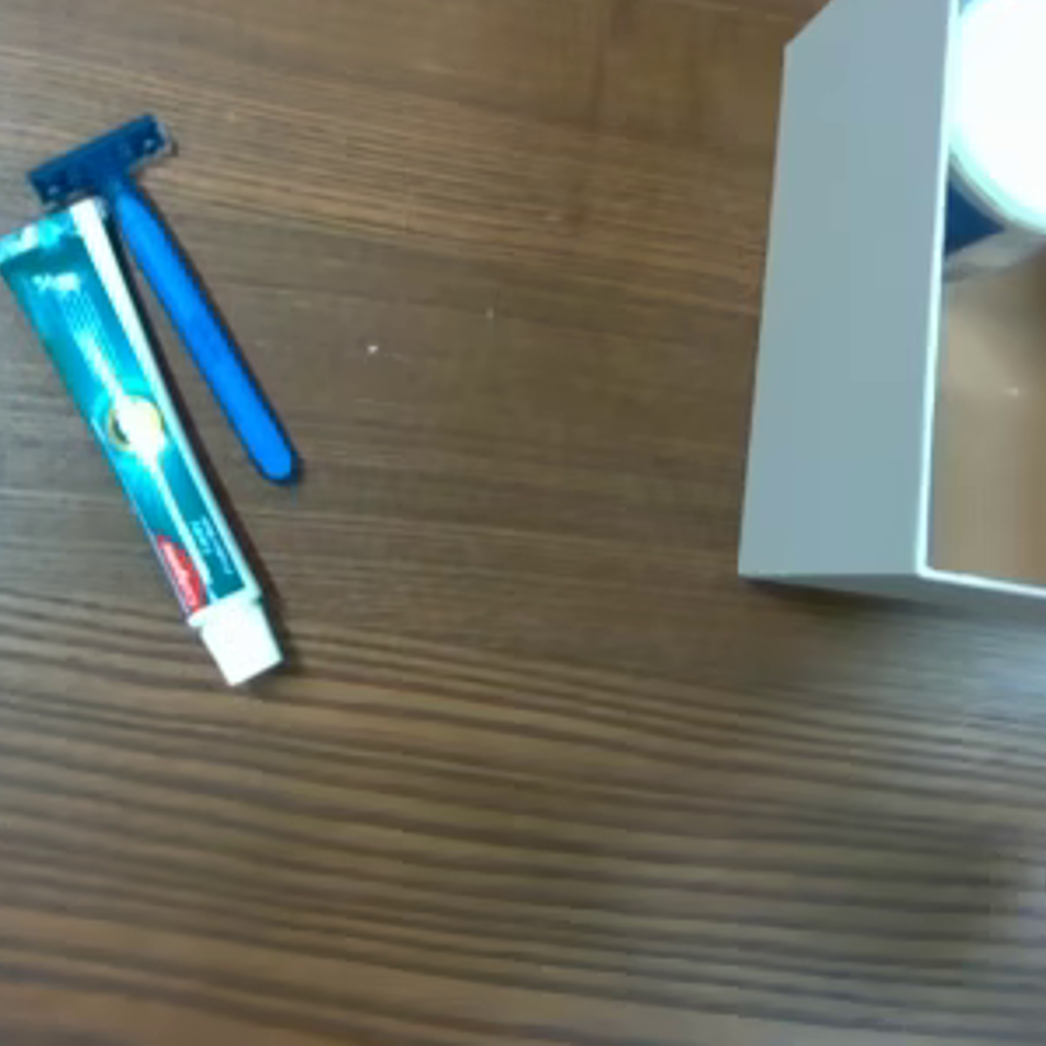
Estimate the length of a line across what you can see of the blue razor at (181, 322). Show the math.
Physical size ≈ 10.3 cm
Edge pixels: (90, 140), (248, 457)
Size in the image = sqrt((248 - 90)^2 + (457 - 140)^2) = 354 px
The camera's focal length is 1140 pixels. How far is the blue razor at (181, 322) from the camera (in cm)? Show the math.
Depth = focal length * physical size / size in the image = 1140 * 10.3 / 354 = 33.2 cm
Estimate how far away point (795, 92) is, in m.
0.374
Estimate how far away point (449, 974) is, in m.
0.325
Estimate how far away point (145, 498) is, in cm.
31.2
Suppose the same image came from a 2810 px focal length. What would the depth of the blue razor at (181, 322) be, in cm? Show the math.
Depth = focal length * physical size / size in the image = 2810 * 10.3 / 354 = 81.8 cm
